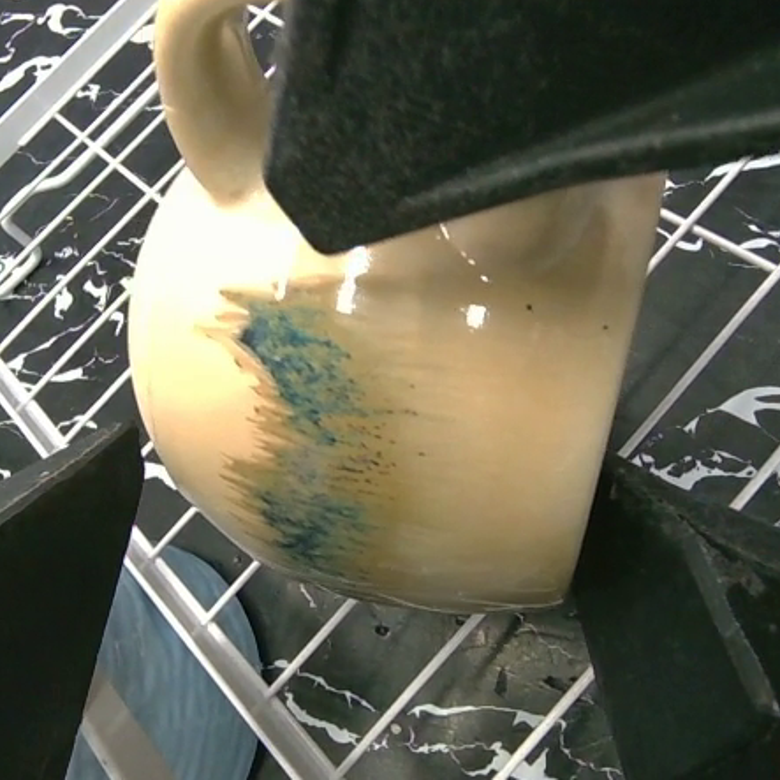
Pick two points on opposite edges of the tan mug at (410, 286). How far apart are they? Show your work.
Actual size: about 7.3 cm
Opposite edges: (150, 226), (630, 337)
Apparent size = sqrt((630 - 150)^2 + (337 - 226)^2) = 493 px
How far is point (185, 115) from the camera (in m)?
0.090
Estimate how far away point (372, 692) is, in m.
0.209
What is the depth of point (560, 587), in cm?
10.5
